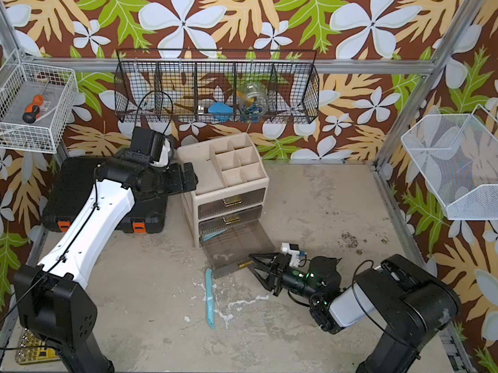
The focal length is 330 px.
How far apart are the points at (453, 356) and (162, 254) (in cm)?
81.2
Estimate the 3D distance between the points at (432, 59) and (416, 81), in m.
0.077
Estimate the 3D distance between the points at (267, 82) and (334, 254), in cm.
55.7
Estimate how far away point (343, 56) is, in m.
0.950
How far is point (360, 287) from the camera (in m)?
0.557
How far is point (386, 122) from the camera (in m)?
1.131
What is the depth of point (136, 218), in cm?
98.4
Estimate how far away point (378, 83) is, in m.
1.019
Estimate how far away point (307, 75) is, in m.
0.958
